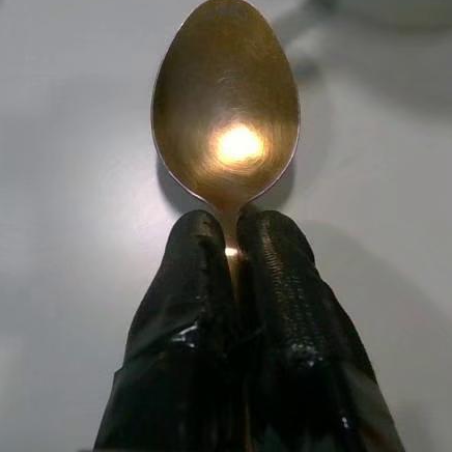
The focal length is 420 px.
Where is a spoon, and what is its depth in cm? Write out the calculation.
Location: (224, 102)
Opposite edges: (152, 114), (287, 167)
Size in pixels = sqrt((287 - 152)^2 + (167 - 114)^2) = 145 px
Actual size: about 4.1 cm
Distance = focal length * actual size / size in pixels = 420 * 4.1 / 145 = 11.9 cm
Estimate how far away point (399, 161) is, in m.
0.131
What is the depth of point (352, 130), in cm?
13.5
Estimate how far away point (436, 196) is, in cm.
12.6
